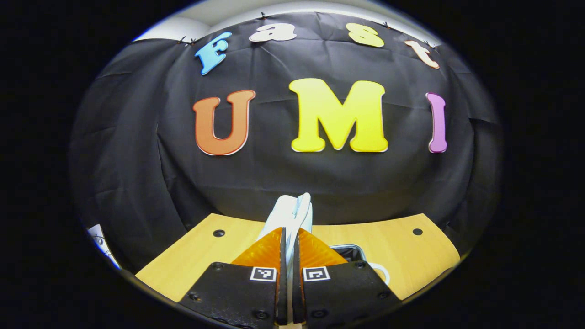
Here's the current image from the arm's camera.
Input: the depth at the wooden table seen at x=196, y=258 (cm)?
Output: approx. 30.0 cm
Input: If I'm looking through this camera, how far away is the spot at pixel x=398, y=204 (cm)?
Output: approx. 47.2 cm
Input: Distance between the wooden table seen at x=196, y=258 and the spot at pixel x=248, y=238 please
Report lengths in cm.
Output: approx. 22.1 cm
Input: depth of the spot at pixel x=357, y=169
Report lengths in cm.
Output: approx. 45.3 cm
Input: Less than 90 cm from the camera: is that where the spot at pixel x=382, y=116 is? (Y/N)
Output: Y
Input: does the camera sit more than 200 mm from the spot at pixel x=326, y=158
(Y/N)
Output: Y
